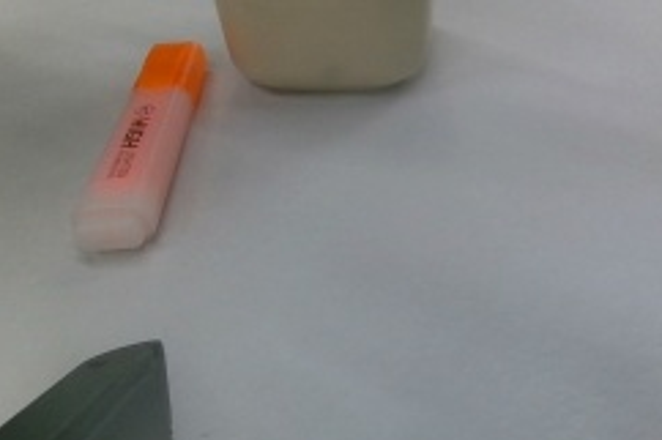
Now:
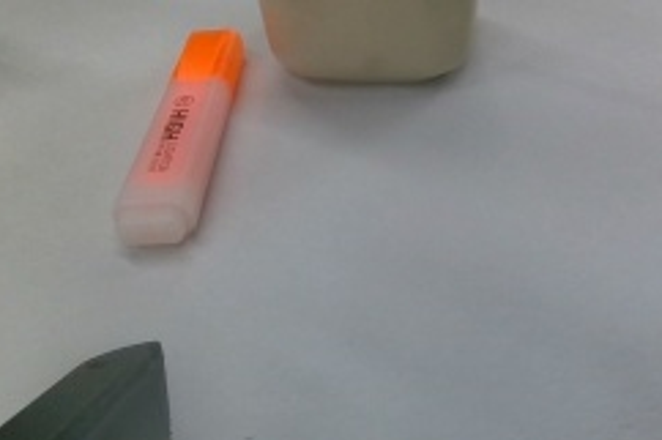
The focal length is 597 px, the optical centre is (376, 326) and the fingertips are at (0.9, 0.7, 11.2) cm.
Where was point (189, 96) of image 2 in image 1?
[150, 106]
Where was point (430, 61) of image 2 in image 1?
[389, 68]
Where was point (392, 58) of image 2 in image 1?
[352, 66]
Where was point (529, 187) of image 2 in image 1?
[487, 188]
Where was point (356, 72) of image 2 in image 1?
[316, 80]
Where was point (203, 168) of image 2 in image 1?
[163, 174]
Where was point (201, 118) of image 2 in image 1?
[161, 127]
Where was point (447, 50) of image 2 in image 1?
[406, 57]
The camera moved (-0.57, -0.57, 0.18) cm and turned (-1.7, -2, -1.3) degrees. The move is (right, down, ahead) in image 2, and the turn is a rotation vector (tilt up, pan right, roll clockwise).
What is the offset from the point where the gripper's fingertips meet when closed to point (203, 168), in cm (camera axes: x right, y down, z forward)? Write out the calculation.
Same point in image 1: (163, 174)
Lens distortion: small
Corrected for the turn = (163, 174) rotated by (1.7, 2, 1.3) degrees = (188, 152)
Disparity in y = 152 - 168 = -16 px
Pixels from centre = 152 - 326 = -174 px
Depth = (focal length * move down - pixels from centre * move ahead) / disparity = (597 * (-0.57) - (-174) * 0.18) / (-16) = (-340.29 - (-31.32)) / (-16) = -308.97 / (-16) = 19.3 cm
Right of the camera = (x - centre x) * depth / focal length = (203 - 376) * 19.3 / 597 = -5.6 cm
Down from the camera = (y - centre y) * depth / focal length = (168 - 326) * 19.3 / 597 = -5.1 cm
Offset = (right, down, depth) - fingertips = (-5.6, -5.1, 19.3) - (0.9, 0.7, 11.2) = (-6.5, -5.8, 8.1) cm
Between the fingers? no
